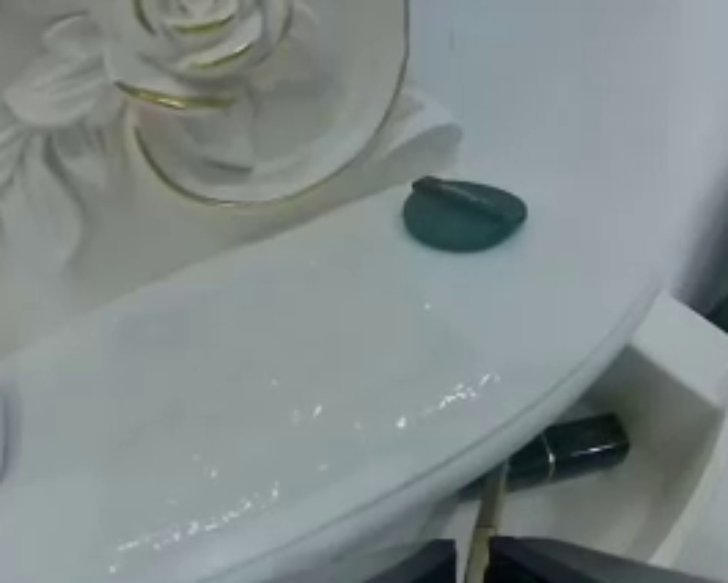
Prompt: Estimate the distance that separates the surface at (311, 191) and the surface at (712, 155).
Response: ~24.2 inches

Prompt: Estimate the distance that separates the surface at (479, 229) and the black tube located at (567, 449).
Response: ~3.9 inches

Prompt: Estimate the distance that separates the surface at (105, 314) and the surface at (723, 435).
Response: ~9.3 inches

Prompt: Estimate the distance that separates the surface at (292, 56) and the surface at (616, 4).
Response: ~10.4 inches

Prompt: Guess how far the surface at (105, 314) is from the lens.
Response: 6.5 inches or so.

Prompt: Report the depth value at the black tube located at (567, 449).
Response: About 5.7 inches from the camera.

